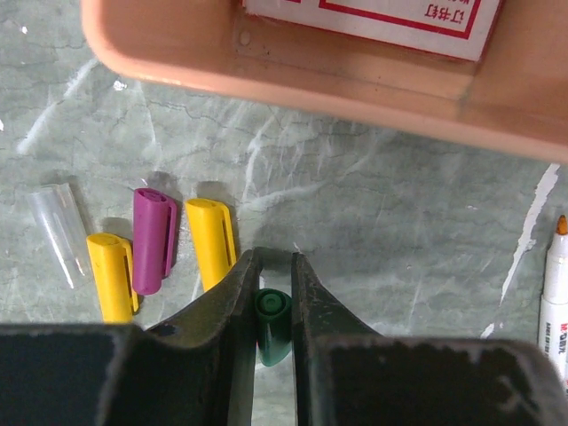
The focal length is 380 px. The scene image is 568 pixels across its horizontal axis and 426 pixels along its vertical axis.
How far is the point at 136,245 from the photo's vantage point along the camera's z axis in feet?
0.475

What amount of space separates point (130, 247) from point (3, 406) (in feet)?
0.413

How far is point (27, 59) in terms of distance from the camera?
129mm

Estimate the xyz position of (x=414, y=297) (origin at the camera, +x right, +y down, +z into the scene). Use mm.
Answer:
(54, 35, 158)

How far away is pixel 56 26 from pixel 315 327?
125 mm

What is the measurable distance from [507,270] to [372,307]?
0.185 feet

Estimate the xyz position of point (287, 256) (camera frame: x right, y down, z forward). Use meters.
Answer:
(0.002, 0.018, 0.153)

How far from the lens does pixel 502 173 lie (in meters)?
0.137

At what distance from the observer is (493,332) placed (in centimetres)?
16.3

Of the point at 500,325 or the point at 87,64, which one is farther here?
the point at 500,325

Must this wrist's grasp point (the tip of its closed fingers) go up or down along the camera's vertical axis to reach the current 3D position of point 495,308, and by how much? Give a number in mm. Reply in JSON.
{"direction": "down", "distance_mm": 22}

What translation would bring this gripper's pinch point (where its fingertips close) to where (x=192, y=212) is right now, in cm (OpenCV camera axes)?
(-3.0, -1.9, -1.3)

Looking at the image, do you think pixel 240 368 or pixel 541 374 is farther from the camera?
pixel 240 368

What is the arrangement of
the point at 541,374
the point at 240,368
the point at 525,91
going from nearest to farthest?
the point at 541,374, the point at 240,368, the point at 525,91

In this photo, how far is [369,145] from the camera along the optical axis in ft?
0.443

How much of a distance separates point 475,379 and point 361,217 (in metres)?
0.116

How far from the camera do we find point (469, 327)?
0.162m

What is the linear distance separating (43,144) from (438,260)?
0.155 m

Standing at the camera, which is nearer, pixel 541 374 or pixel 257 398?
pixel 541 374

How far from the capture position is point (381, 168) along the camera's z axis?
5.43 inches

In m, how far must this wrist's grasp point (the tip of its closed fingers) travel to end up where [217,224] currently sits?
0.028

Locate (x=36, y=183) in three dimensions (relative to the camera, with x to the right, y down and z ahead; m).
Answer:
(-0.093, -0.011, 0.146)

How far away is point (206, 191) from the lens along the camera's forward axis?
14.4 centimetres

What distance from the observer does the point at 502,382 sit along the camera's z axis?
0.031m

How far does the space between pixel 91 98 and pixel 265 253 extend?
0.273 ft

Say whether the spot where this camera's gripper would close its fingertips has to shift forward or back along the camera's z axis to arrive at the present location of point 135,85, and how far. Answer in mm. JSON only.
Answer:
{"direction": "back", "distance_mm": 18}

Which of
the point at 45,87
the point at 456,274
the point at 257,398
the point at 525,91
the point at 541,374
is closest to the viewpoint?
the point at 541,374
